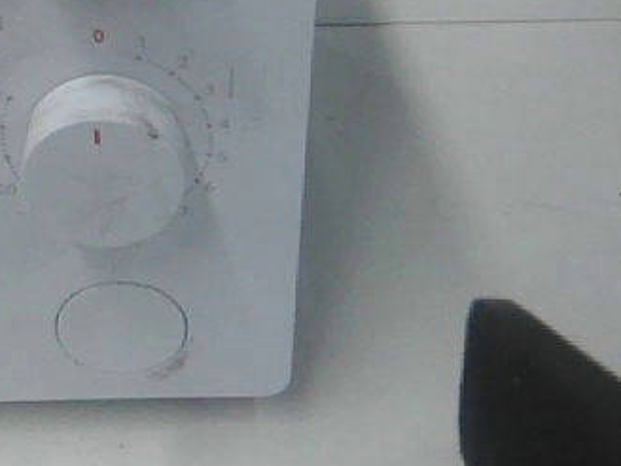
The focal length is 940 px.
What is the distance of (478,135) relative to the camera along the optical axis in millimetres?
426

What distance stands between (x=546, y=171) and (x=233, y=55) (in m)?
0.234

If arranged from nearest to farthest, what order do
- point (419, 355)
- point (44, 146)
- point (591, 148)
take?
point (44, 146), point (419, 355), point (591, 148)

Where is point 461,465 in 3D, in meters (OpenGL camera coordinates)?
(0.043, -0.066, -0.294)

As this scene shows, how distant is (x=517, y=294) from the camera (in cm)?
35.2

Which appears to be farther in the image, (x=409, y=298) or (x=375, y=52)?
(x=375, y=52)

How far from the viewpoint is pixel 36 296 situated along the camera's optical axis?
0.807 feet

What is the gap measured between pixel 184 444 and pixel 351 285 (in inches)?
3.54

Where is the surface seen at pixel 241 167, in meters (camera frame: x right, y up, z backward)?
(-0.016, 0.015, -0.226)

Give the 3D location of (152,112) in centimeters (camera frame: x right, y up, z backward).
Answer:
(-3.4, 2.6, -20.1)

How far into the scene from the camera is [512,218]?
38.4 cm

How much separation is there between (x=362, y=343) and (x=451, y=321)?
34 mm

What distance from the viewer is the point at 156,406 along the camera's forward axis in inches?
11.70

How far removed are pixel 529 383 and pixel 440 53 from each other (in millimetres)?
388

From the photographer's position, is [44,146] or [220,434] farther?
[220,434]

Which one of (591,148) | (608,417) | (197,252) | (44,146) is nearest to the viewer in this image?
(608,417)

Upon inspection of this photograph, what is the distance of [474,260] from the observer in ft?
1.191

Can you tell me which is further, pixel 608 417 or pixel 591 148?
pixel 591 148

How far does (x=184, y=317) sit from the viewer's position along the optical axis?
0.845ft

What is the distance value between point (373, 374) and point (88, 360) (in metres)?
0.098

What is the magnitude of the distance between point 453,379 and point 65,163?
0.543 ft

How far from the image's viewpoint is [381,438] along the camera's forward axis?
298 millimetres

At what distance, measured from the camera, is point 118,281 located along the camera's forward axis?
0.807 feet
